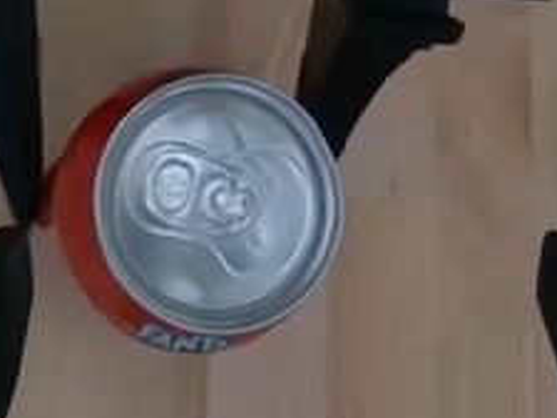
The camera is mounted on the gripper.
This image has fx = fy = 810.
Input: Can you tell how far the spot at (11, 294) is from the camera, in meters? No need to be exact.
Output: ~0.09 meters.
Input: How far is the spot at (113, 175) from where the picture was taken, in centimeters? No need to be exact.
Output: ~16 centimeters.
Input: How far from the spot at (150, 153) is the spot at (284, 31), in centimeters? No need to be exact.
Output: ~16 centimeters.
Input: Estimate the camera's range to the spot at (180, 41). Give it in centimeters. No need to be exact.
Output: ~29 centimeters.
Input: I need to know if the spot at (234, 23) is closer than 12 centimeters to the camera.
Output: No.
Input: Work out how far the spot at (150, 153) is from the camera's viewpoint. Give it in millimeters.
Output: ~165 millimeters.
